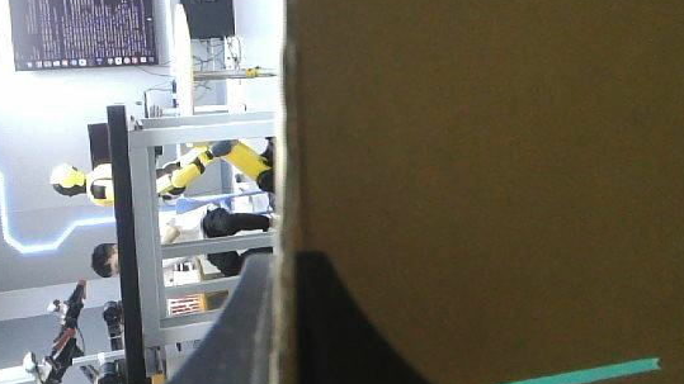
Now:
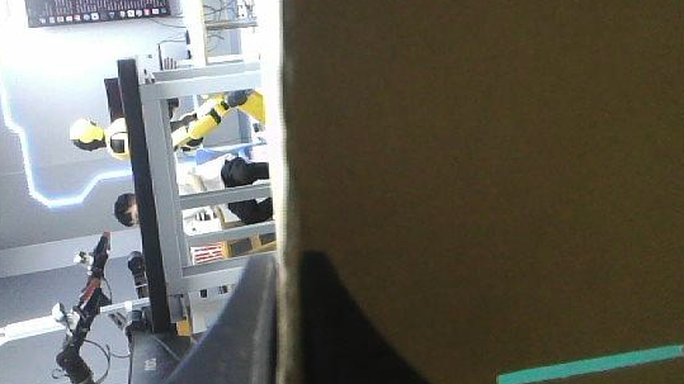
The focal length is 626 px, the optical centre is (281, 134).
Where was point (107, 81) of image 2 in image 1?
[90, 127]
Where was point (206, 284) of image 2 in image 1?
[182, 337]
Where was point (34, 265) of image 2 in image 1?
[5, 313]
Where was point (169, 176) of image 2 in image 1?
[151, 223]
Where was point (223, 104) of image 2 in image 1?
[208, 153]
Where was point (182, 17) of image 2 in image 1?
[169, 66]
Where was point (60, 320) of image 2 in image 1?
[31, 370]
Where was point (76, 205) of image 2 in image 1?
[51, 252]
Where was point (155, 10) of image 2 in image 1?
[143, 59]
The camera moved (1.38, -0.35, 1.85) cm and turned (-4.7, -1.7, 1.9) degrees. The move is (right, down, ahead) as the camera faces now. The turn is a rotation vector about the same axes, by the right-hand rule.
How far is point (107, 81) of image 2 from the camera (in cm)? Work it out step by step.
Same point in image 1: (90, 127)
Lens distortion: small
Without the rotation = (90, 127) rotated by (4.7, 1.7, -1.9) degrees = (108, 82)
Shift in x = 108 - 107 = 1 px, too small to triangulate
Depth ≈ 525.9 cm
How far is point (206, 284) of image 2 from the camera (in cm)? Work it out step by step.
Same point in image 1: (182, 337)
Lens distortion: small
Without the rotation = (182, 337) rotated by (4.7, 1.7, -1.9) degrees = (209, 284)
Shift in x = 209 - 206 = 3 px, too small to triangulate
Depth ≈ 219.4 cm
